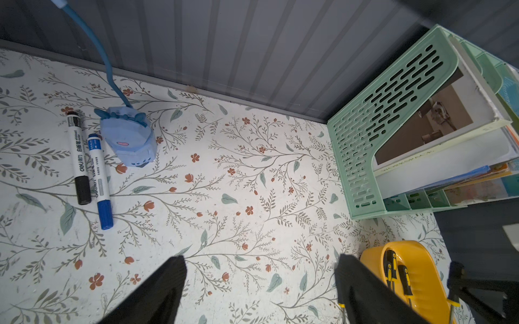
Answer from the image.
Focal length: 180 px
how far is the blue marker at (94, 141) off the gripper centerline, left or right?
It's 10.0in left.

left or right of the gripper, the mint organizer at (368, 120)?
For the mint organizer at (368, 120), it's right.

how far is the blue marker at (94, 141) in front of gripper along the direction its pointing
Looks like 8.0in.

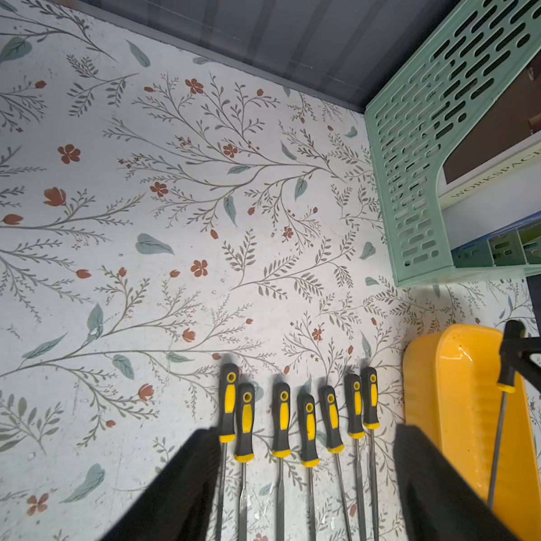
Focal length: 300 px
how far is the mint organizer at (428, 107) off the gripper centerline, left or right?
It's 5.8in right.

left or right of the gripper, the black-and-yellow handle at (281, 408)?
For the black-and-yellow handle at (281, 408), it's left.

how far is the mint organizer at (428, 107) in front of gripper along the direction its pointing
Looks like 13.2in.

